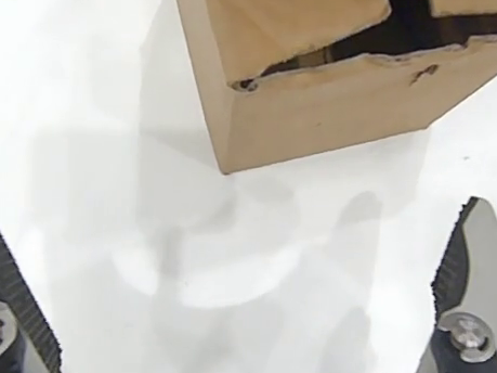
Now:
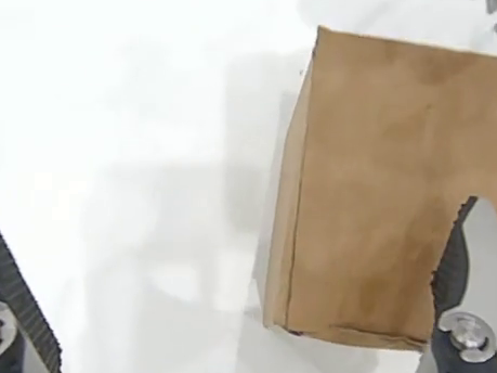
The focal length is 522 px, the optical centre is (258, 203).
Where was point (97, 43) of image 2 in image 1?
out of view
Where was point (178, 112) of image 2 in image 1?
out of view
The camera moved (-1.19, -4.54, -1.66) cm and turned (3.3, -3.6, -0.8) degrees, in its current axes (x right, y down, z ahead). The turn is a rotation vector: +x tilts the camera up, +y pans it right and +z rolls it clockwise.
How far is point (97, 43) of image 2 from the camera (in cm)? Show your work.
Match in image 1: out of view, so can't triangulate
Estimated depth ≈ 22.3 cm
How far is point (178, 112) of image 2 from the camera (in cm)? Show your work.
Match in image 1: out of view, so can't triangulate
Estimated depth ≈ 21.9 cm
